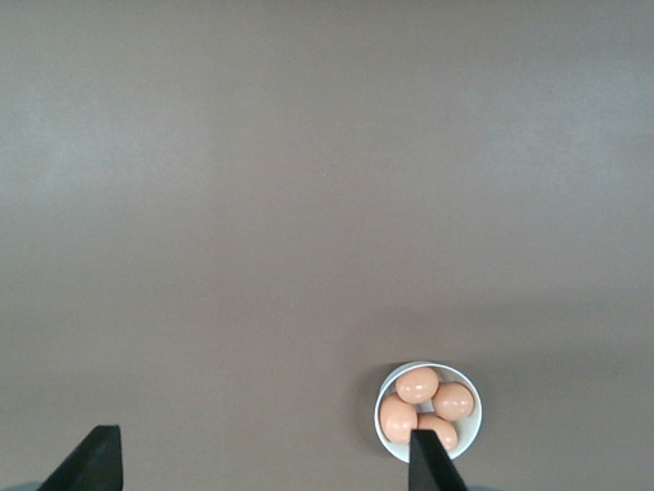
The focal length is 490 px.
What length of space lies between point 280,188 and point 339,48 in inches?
6.46

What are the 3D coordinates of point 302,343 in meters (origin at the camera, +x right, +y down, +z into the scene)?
(-0.029, 0.114, 0.567)

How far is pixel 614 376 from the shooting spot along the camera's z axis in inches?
23.11

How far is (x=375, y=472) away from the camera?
58.5 cm

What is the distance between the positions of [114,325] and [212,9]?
0.370 m

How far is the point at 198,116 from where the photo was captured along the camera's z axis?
54.0 cm

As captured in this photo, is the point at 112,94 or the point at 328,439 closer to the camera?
the point at 112,94

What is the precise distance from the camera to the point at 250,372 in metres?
0.567

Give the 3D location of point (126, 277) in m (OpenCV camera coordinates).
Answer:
(-0.231, 0.036, 0.551)

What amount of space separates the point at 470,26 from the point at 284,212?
287 mm

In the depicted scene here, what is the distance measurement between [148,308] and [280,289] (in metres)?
0.154

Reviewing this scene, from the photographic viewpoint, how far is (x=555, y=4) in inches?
21.60

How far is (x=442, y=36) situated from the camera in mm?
545

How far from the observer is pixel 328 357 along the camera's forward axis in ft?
1.871

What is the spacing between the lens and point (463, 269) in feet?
1.865

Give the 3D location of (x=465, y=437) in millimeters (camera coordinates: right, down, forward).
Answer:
(153, 212, 542)

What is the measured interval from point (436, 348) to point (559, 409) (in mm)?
167

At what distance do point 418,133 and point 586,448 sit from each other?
16.72 inches

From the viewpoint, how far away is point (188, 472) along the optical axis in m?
0.574
